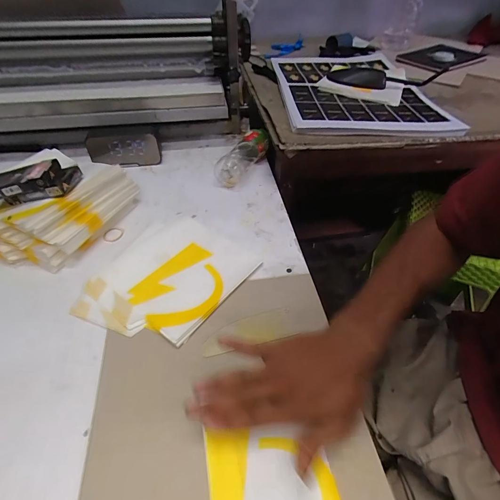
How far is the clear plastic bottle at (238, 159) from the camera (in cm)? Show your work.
Opposite edges: (266, 132), (217, 182)
Actual size ≈ 14.0 cm
Size in pixels = √((266 - 217)² + (182 - 132)²) = 70 px
Focal length ≈ 310 px
Distance from the camera = focal length · actual size / size in pixels = 310 · 14.0 / 70 = 62.0 cm
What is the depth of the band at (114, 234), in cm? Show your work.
Opposite edges: (103, 238), (123, 231)
Actual size ≈ 3.5 cm
Size in pixels = √((123 - 103)² + (238 - 231)²) = 21 px
Distance from the camera = focal length · actual size / size in pixels = 310 · 3.5 / 21 = 51.7 cm
